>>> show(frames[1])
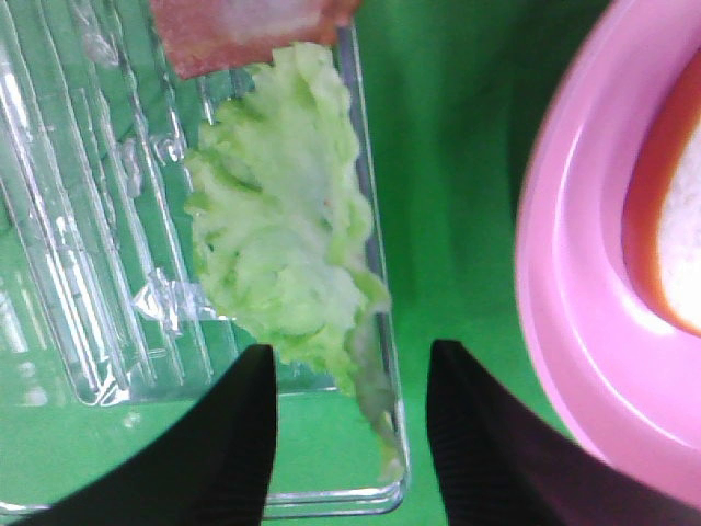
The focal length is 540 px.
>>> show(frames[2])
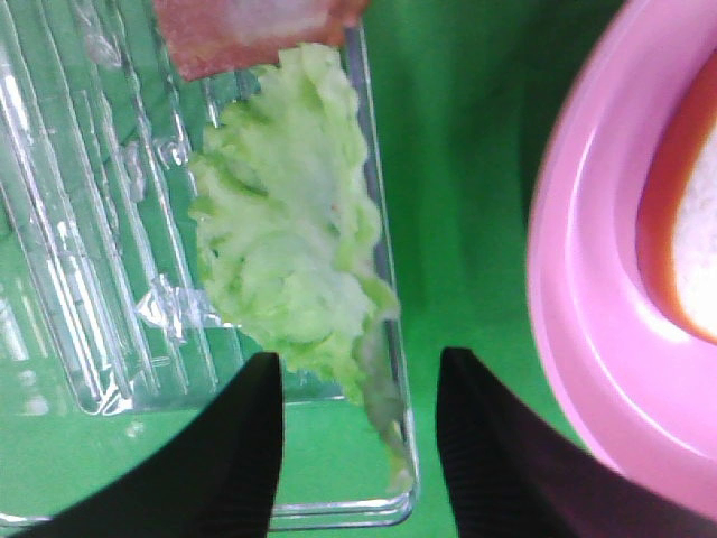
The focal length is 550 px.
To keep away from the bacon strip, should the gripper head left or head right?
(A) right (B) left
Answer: A
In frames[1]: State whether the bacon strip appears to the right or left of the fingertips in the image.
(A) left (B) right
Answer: A
